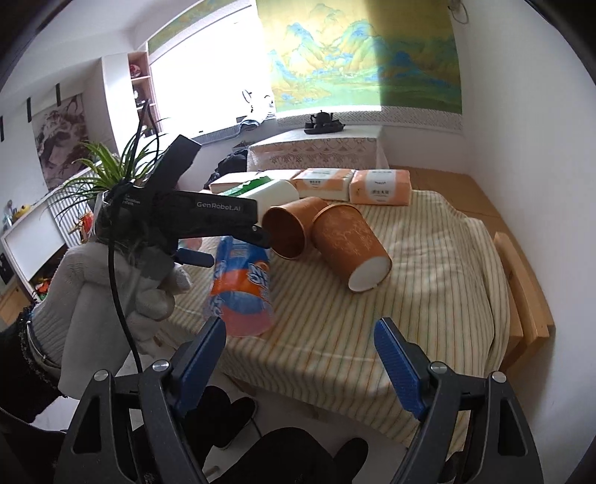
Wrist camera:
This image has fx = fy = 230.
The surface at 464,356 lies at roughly 16 cm from the camera.
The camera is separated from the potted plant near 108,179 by 40 cm.
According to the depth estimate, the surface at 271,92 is 154 cm from the camera.
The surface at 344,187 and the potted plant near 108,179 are 56 cm apart.
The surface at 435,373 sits 7 cm from the camera.
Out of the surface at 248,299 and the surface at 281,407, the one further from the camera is the surface at 281,407.
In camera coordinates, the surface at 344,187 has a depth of 41 cm.
